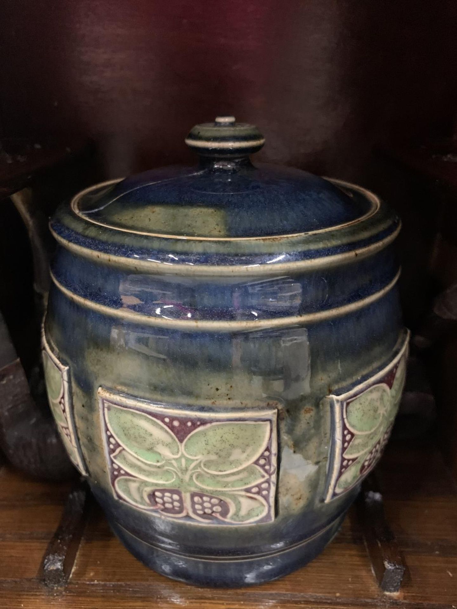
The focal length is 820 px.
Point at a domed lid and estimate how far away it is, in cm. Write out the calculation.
Position in the image: (221, 206)
Opposite edges: (56, 216), (378, 201)
Apparent size = √((378 − 56)² + (216 − 201)²) = 322 px
Actual size ≈ 11.6 cm
Depth = focal length × actual size ÷ apparent size = 820 × 11.6 ÷ 322 = 29.5 cm
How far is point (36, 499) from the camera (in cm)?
39.1
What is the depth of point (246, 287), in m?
0.27
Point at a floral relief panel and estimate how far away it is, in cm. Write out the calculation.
Position in the image: (190, 460)
Opposite edges: (104, 437), (274, 482)
Apparent size = √((274 − 104)² + (482 − 437)²) = 176 px
Actual size ≈ 6.2 cm
Depth = focal length × actual size ÷ apparent size = 820 × 6.2 ÷ 176 = 28.9 cm
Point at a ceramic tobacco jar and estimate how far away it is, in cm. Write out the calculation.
Position in the image: (225, 354)
Opposite edges: (225, 117), (225, 585)
Apparent size = 585 − 117 = 468 px
Actual size ≈ 16.5 cm
Depth = focal length × actual size ÷ apparent size = 820 × 16.5 ÷ 468 = 28.9 cm
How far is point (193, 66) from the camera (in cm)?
39.7
